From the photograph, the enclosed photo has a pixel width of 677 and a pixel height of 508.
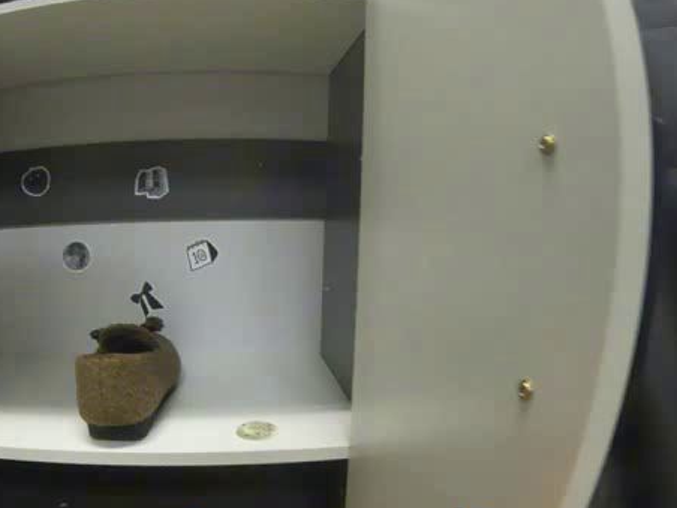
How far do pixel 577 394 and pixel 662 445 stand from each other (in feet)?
2.778

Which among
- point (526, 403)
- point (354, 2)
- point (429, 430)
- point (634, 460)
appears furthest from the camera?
point (634, 460)

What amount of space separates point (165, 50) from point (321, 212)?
0.329m

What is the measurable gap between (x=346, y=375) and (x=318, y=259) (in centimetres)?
22.1

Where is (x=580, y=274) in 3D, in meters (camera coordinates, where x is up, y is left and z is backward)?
(-0.005, -0.083, -0.149)

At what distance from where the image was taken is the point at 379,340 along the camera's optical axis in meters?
0.333

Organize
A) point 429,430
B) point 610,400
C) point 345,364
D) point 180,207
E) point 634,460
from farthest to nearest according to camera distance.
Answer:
point 634,460, point 180,207, point 345,364, point 429,430, point 610,400

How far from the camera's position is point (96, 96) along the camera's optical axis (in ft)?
1.911

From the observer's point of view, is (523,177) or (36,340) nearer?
(523,177)

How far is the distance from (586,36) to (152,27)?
0.462 m

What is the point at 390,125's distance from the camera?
332 mm

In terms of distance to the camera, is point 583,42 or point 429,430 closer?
point 583,42

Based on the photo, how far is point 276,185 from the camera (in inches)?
25.51

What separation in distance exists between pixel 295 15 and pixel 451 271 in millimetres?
373

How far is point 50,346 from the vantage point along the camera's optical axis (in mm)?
580

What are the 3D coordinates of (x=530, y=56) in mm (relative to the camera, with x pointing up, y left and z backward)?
(97, -79, -172)

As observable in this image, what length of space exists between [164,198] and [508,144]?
52.3cm

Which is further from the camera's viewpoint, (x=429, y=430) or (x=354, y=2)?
(x=354, y=2)

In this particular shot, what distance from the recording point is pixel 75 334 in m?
0.590

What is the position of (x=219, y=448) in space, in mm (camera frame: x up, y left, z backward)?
(-183, 101, -358)

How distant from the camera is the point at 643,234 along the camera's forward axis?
5.16 inches

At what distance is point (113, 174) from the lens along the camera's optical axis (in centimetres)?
59.5

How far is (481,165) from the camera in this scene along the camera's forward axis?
214mm
